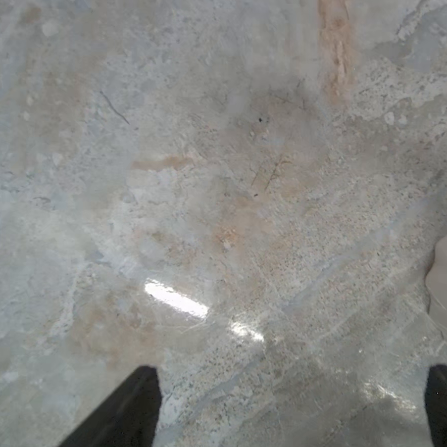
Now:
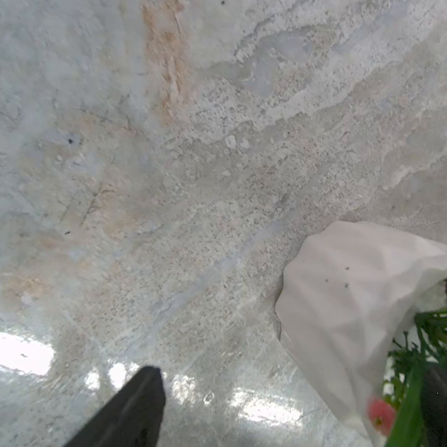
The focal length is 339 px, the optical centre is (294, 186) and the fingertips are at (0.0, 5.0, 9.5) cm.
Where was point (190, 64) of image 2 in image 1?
[355, 47]
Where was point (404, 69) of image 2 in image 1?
out of view
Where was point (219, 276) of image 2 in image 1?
[373, 244]
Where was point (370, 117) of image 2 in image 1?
out of view
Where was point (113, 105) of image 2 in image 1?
[292, 88]
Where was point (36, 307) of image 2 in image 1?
[233, 252]
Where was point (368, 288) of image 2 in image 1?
out of view
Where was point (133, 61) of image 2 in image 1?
[308, 49]
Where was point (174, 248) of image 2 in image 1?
[335, 215]
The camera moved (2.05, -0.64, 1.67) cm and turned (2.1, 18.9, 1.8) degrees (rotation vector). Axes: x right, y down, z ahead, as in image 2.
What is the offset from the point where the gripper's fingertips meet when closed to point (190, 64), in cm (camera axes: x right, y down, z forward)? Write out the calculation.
Same point in image 1: (355, 47)
Lens distortion: small
Without the rotation = (355, 47) rotated by (-2.1, -18.9, -1.8) degrees = (238, 62)
Shift in x = 238 − 190 = 48 px
Pixels from centre = 238 − 294 = -56 px
Depth = (focal length × move right − pixels from centre × move ahead) ÷ shift = (339 × 2.05 − (-56) × 1.67) ÷ 48 = (694.95 − (-93.52)) ÷ 48 = 788.47 ÷ 48 = 16.4 cm
Right of the camera ≈ -5.0 cm
Down from the camera ≈ -5.5 cm
From the fingertips = (right, down, depth) − fingertips = (-5.0, -5.5, 16.4) − (0.0, 5.0, 9.5) = (-5.0, -10.5, 6.9) cm
Is that point where the fingertips would close? no
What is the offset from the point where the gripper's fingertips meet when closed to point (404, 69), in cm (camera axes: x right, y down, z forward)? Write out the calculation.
Same point in image 1: out of view, so can't triangulate
Depth ≈ 21.4 cm
Right of the camera ≈ 7.0 cm
Down from the camera ≈ -6.9 cm
From the fingertips = (right, down, depth) − fingertips = (7.0, -6.9, 21.4) − (0.0, 5.0, 9.5) = (7.0, -11.9, 11.9) cm
Is that point where the fingertips would close? no
